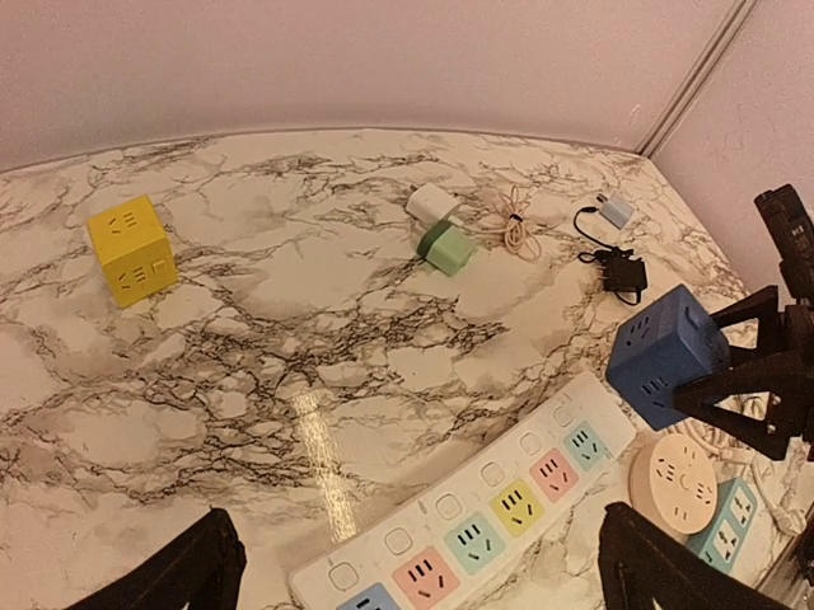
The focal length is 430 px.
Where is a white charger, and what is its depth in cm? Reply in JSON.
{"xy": [433, 202], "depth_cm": 43.8}
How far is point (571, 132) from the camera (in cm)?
69.5
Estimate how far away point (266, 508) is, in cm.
26.1
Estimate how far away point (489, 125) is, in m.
0.627
